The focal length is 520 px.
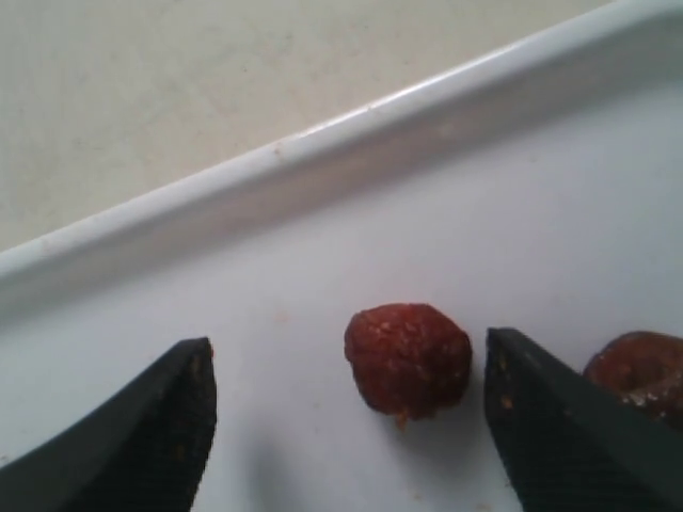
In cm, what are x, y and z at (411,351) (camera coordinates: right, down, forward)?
(1.5, 2.5, 10.8)

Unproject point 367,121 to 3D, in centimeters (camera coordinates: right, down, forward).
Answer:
(0.7, -2.6, 12.5)

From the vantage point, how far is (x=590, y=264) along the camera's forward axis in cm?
12.3

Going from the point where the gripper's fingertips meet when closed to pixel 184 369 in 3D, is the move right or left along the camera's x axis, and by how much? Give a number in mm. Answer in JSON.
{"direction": "left", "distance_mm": 31}

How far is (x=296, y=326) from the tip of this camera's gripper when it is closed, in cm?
2.3

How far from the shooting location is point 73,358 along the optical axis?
151 mm

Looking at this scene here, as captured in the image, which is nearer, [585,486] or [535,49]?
[585,486]

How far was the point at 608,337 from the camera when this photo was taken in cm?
12.3

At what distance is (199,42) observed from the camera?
14.2 centimetres

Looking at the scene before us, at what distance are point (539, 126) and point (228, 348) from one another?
96 mm

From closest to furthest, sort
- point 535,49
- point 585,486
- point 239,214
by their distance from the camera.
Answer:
1. point 585,486
2. point 535,49
3. point 239,214

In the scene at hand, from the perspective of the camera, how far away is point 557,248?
12.4cm

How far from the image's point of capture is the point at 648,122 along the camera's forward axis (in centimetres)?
12.0

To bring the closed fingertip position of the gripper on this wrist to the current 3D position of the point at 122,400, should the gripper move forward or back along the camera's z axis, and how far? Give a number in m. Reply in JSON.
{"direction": "back", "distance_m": 0.031}

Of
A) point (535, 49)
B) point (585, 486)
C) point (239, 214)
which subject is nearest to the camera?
point (585, 486)

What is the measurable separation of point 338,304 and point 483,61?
0.07 meters

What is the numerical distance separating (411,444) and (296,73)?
0.325ft

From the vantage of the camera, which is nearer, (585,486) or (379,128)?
(585,486)

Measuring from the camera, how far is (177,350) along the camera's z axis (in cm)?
10.8

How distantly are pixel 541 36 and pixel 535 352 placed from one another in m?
0.07

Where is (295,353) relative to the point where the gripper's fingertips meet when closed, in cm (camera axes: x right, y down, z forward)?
(-1.3, 0.0, 1.8)

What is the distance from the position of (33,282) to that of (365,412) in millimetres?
99

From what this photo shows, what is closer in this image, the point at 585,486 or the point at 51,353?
the point at 585,486

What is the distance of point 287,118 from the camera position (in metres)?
0.14

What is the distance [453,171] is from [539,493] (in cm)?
7.1

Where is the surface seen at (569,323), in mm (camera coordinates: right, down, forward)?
(54, 22, 124)

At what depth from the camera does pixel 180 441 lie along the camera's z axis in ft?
0.33
